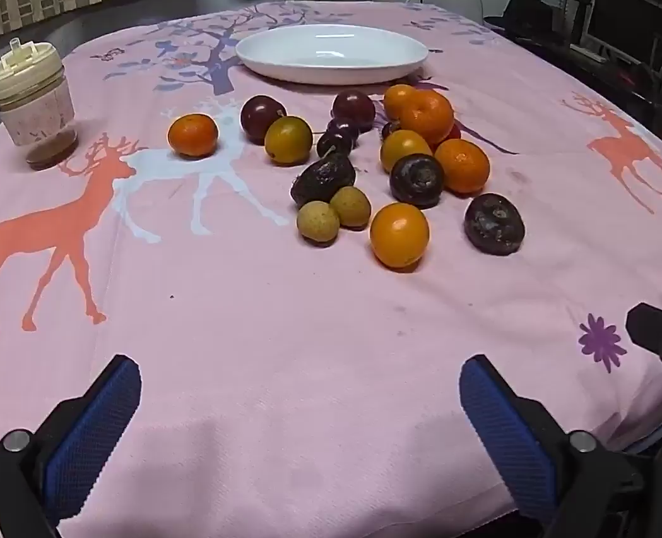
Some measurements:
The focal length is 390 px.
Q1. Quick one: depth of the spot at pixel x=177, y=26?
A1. 64.9 centimetres

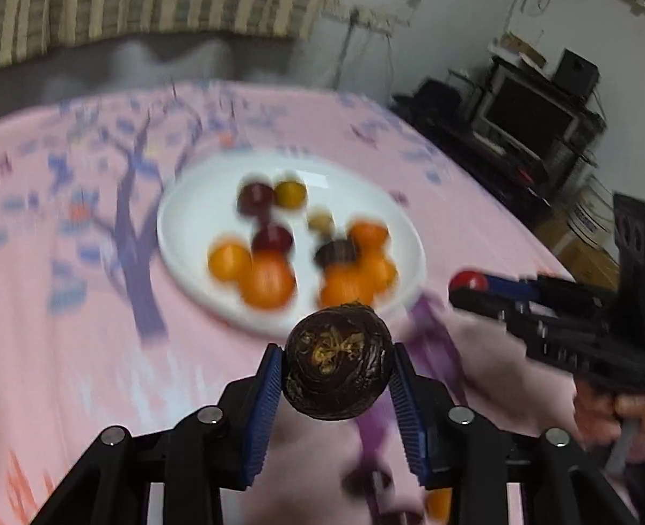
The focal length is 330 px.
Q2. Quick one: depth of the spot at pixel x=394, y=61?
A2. 119.4 centimetres

